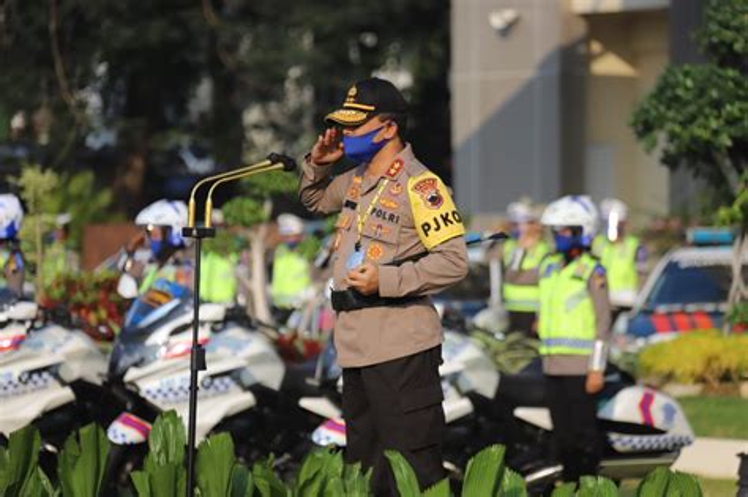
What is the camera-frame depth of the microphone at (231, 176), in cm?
1388.3
